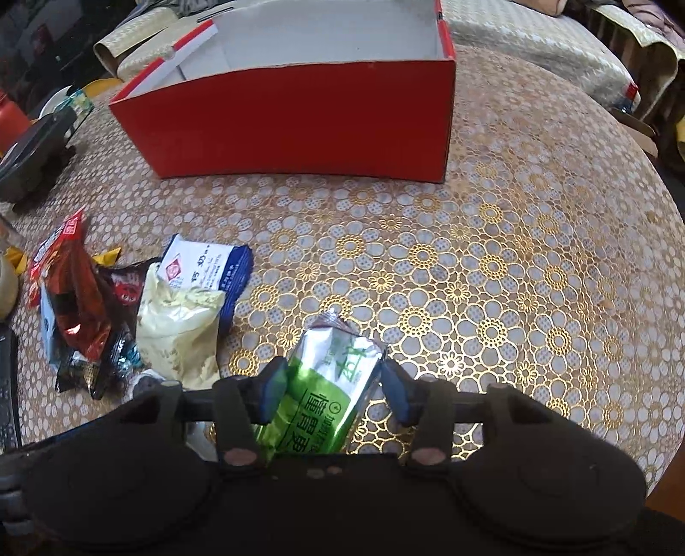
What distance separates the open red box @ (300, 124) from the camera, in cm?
19.5cm
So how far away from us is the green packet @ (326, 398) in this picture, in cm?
14.0cm
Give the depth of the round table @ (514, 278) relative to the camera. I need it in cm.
18.6cm
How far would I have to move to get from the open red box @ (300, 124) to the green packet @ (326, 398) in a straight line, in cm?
17.2cm
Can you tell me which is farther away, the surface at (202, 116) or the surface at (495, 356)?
The surface at (202, 116)
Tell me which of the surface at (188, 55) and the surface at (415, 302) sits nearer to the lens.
The surface at (415, 302)
